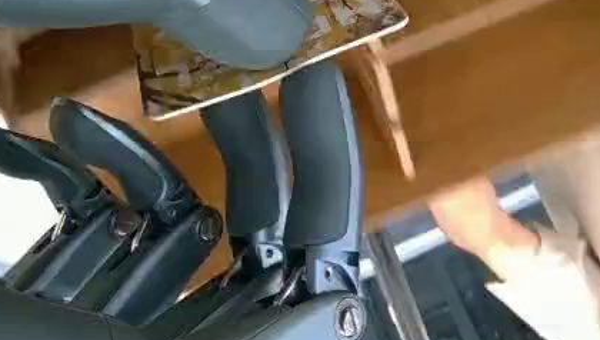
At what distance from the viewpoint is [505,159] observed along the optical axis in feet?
0.81

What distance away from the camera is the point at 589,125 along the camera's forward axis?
0.24 m

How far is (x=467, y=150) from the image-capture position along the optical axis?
0.25 m

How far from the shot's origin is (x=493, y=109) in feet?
0.85
